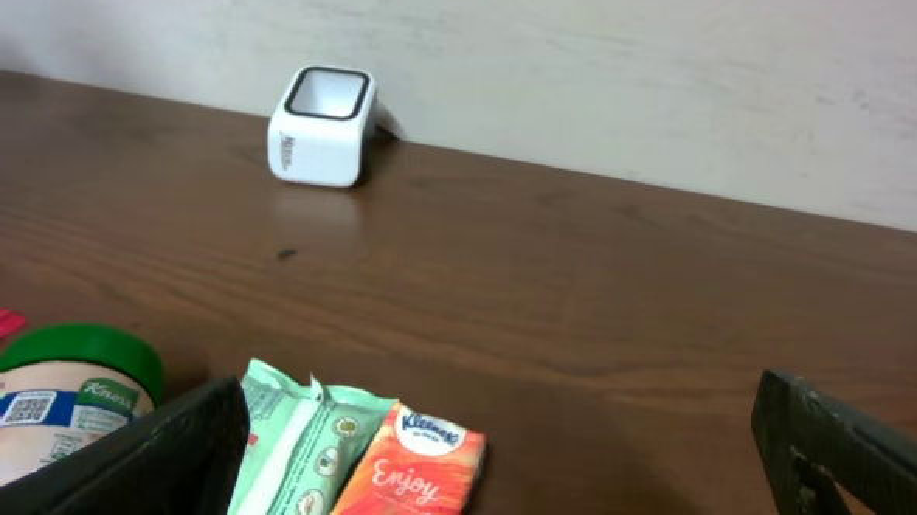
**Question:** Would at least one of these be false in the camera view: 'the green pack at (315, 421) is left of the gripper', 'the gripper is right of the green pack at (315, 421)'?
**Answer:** no

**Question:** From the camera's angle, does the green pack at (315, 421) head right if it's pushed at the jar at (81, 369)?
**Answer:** no

